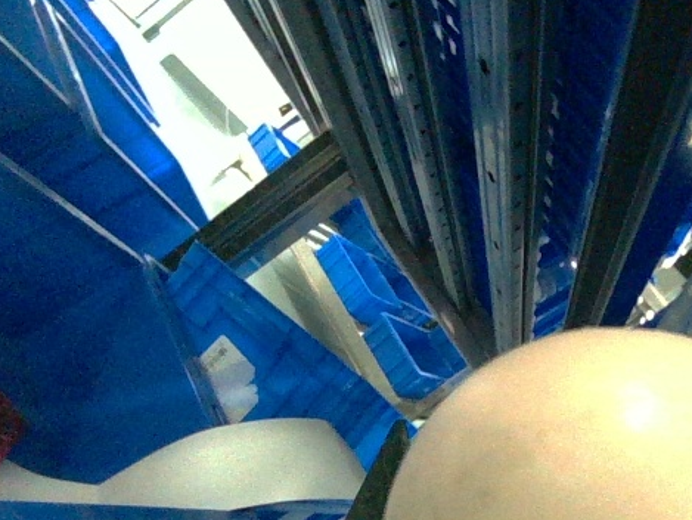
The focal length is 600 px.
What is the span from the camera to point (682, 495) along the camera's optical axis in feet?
0.195

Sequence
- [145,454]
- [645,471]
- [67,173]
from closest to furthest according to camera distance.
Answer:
[645,471] < [145,454] < [67,173]

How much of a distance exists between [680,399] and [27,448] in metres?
0.635

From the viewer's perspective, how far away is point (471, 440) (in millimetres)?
72

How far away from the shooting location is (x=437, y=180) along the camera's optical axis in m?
0.660

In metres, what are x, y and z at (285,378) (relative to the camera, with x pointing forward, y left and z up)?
(0.620, 0.062, -0.124)

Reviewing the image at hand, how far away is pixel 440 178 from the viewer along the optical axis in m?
0.654

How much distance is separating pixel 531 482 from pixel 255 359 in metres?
0.588

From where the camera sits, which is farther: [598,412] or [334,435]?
[334,435]

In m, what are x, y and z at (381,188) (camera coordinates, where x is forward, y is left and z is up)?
(0.919, -0.055, 0.108)

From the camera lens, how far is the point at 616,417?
0.066 m

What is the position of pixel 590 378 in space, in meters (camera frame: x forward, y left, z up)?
(0.071, -0.030, -0.015)

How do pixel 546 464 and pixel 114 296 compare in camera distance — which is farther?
pixel 114 296

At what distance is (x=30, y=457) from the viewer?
57.3cm

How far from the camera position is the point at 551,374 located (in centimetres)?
7.3

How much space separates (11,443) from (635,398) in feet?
2.033

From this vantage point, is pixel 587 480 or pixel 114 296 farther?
pixel 114 296

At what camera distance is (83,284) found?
2.311ft

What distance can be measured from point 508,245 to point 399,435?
0.486 meters

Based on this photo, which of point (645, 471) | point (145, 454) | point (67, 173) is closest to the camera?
point (645, 471)

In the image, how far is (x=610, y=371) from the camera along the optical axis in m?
0.071

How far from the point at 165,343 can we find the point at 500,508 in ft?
2.046

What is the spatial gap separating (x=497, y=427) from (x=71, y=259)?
68.1 centimetres
